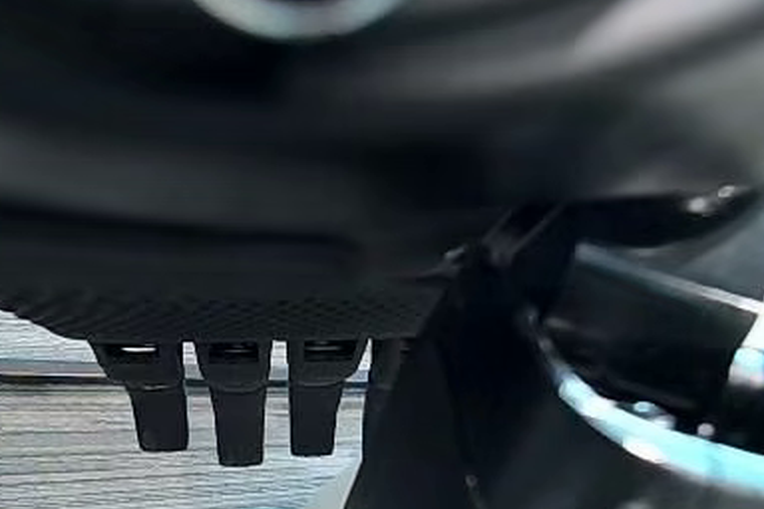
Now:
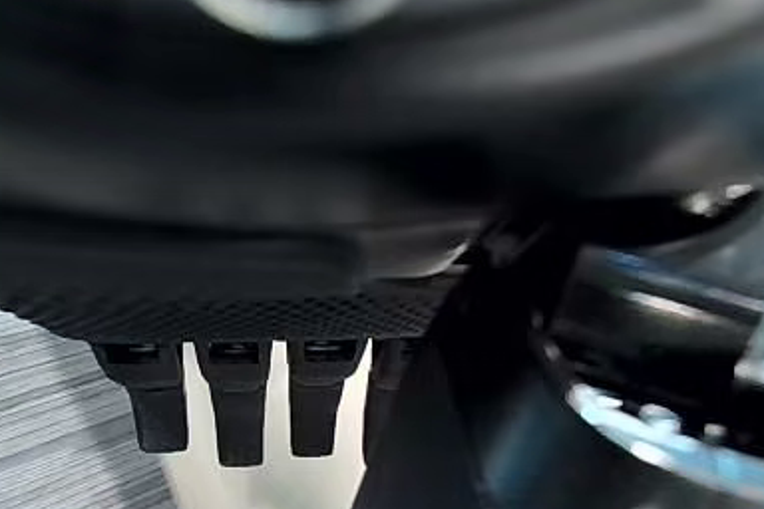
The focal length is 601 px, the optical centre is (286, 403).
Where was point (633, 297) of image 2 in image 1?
moved
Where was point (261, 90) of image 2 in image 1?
on the gripper
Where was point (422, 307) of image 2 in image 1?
on the gripper
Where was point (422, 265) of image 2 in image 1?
on the gripper
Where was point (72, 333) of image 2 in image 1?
on the gripper
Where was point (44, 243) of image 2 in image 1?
on the gripper
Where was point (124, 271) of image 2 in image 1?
on the gripper
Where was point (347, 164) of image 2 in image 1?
on the gripper
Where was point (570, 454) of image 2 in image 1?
on the gripper
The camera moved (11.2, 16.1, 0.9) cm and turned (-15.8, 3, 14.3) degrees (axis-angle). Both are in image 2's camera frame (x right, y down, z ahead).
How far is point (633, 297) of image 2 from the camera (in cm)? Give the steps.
Match in image 1: it moved, so can't triangulate
Estimated depth ≈ 6.0 cm
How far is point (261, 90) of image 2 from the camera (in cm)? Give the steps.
Match in image 1: it moves with the camera, so can't triangulate
Estimated depth ≈ 5.1 cm
